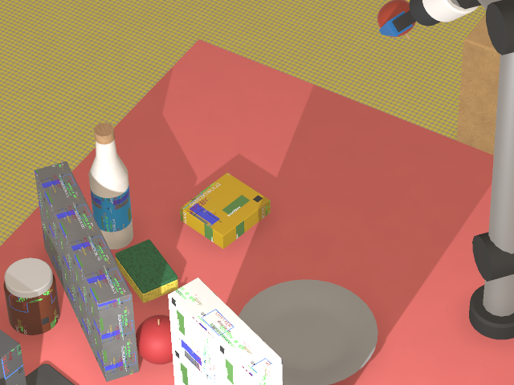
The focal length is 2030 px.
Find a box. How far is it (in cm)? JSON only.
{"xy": [87, 271], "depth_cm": 291.8}
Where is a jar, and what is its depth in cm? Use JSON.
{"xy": [31, 297], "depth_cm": 299.9}
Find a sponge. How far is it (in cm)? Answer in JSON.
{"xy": [146, 271], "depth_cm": 311.3}
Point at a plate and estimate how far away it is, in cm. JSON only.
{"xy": [313, 330], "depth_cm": 305.4}
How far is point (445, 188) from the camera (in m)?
3.27
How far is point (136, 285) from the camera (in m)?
3.10
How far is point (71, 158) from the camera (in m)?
4.70
